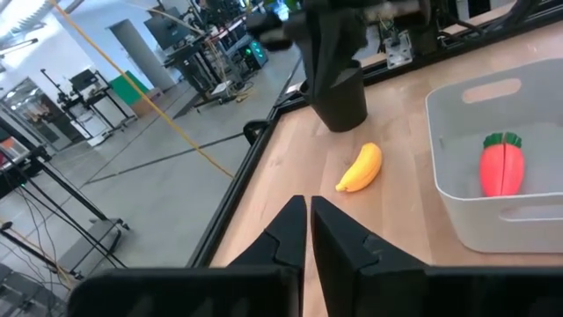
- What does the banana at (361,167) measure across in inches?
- 1.4 in
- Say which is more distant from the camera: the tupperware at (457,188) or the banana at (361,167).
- The banana
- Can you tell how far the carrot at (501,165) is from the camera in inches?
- 11.0 in
